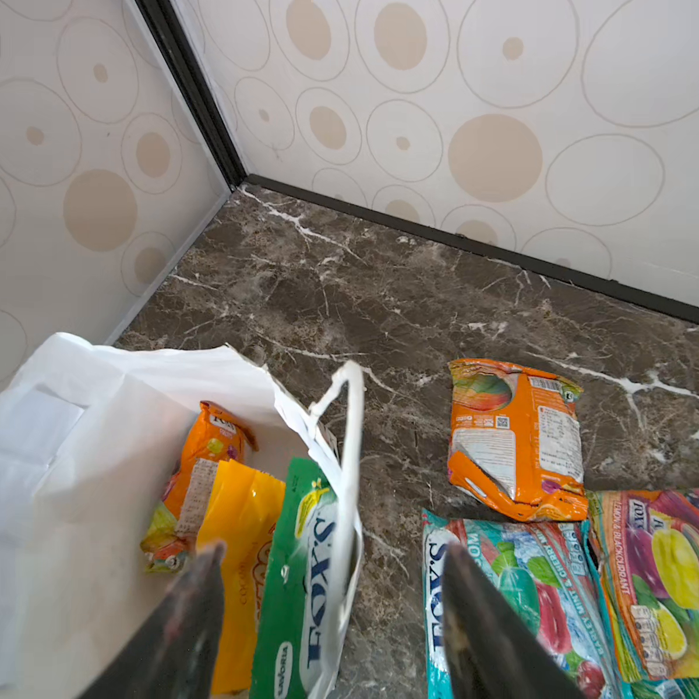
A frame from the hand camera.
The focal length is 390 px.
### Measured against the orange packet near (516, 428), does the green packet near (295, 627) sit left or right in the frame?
left

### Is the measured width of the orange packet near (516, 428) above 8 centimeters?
yes

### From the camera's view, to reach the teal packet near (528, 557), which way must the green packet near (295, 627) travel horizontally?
right

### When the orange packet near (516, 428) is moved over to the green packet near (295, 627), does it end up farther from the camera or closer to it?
closer

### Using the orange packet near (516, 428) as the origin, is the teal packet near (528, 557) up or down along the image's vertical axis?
down

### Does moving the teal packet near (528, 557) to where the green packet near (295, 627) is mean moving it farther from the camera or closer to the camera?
closer

